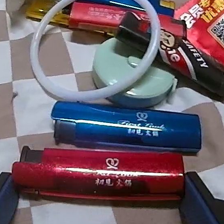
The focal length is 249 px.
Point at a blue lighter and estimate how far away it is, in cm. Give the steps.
Position in the image: (125, 127)
Endpoints: (53, 123), (201, 133)
Size in the image = sqrt((201 - 53)^2 + (133 - 123)^2) = 148 px
Actual size ≈ 7.8 cm
Distance = focal length * actual size / size in the image = 249 * 7.8 / 148 = 13.1 cm
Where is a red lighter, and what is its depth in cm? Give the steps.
Position in the image: (98, 175)
Endpoints: (97, 198), (99, 150)
Size in the image = sqrt((99 - 97)^2 + (198 - 150)^2) = 48 px
Actual size ≈ 2.2 cm
Distance = focal length * actual size / size in the image = 249 * 2.2 / 48 = 11.4 cm
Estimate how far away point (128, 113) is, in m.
0.13
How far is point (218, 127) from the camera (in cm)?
13.5
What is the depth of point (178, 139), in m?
0.12
